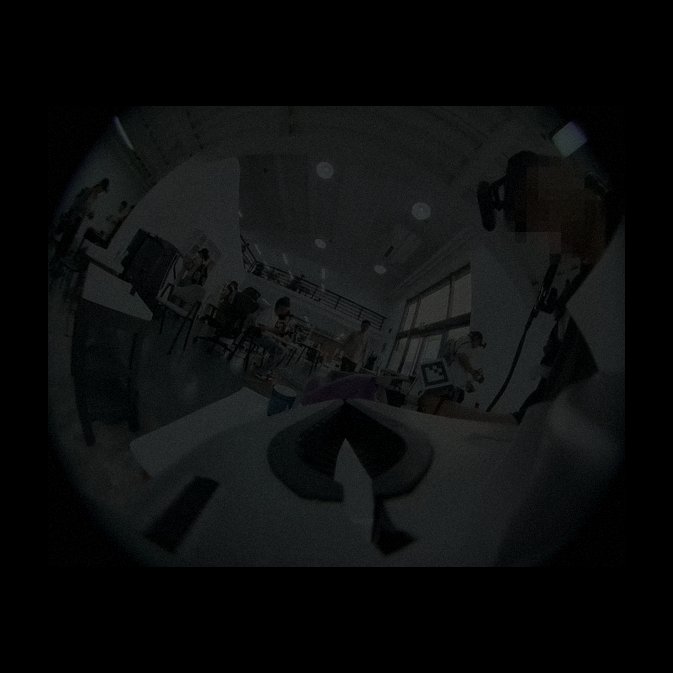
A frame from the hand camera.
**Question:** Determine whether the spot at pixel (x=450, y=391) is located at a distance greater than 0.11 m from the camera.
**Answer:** yes

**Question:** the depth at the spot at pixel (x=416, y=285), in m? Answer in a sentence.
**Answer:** The photo places the spot at pixel (x=416, y=285) at a depth of 5.19 m.

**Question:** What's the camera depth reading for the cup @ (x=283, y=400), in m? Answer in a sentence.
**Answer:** The z-distance from the camera to the cup @ (x=283, y=400) is 0.33 m.

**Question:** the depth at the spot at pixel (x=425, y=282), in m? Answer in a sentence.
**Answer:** The distance from the camera to the spot at pixel (x=425, y=282) comes out to 4.74 m.

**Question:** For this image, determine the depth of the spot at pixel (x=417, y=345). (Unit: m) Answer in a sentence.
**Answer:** In camera coordinates, the spot at pixel (x=417, y=345) has a depth of 4.37 m.

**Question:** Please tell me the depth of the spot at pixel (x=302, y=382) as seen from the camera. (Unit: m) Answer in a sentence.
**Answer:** The spot at pixel (x=302, y=382) sits 2.61 m from the camera.

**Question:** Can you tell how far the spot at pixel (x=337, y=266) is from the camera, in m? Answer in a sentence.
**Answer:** The distance from the camera to the spot at pixel (x=337, y=266) comes out to 6.89 m.

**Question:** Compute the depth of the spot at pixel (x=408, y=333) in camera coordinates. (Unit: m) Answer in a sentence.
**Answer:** From the lens, the spot at pixel (x=408, y=333) is about 5.09 m away.

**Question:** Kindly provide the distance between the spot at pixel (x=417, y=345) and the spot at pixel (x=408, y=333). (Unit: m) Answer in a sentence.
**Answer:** Taking depth into account, the spot at pixel (x=417, y=345) and the spot at pixel (x=408, y=333) are 0.83 m apart.

